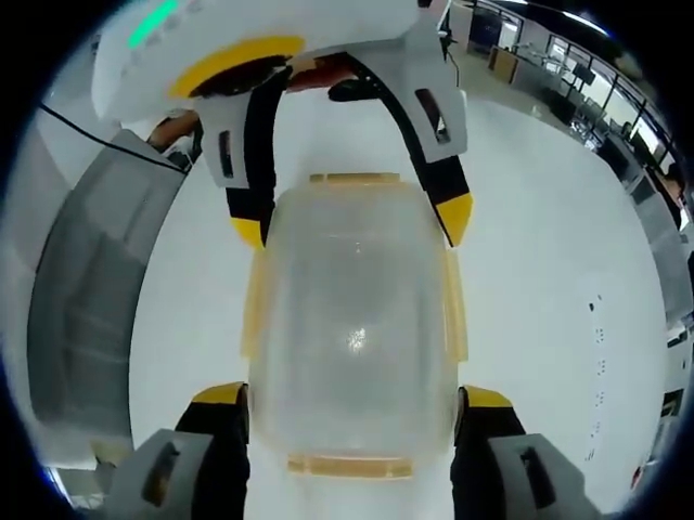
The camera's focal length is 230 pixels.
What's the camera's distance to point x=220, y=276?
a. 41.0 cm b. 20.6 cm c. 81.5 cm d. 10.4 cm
b
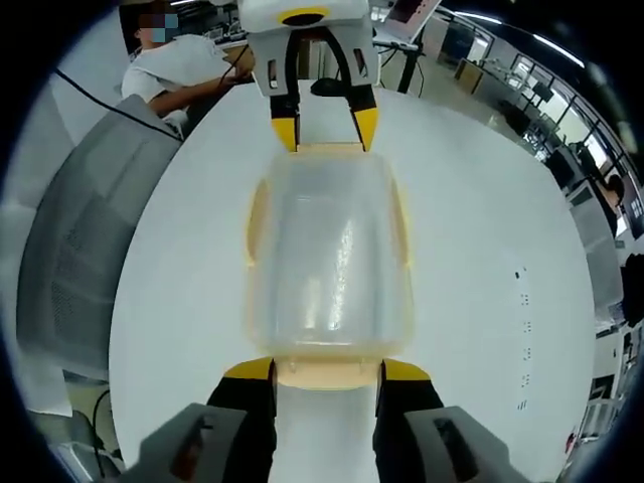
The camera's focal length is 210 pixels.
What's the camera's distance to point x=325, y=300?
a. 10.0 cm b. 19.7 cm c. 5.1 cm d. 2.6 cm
b
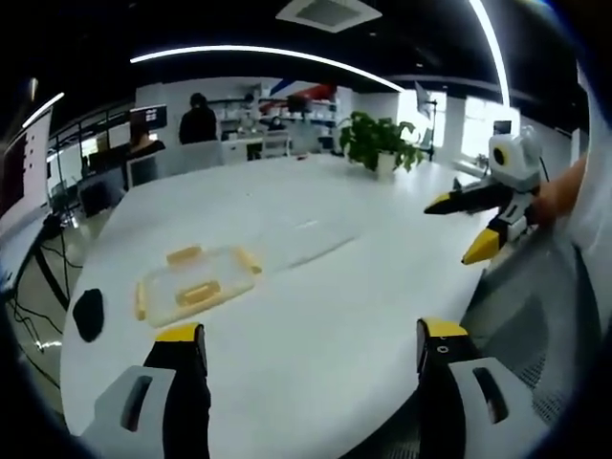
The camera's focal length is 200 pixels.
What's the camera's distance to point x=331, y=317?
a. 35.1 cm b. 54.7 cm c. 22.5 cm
c
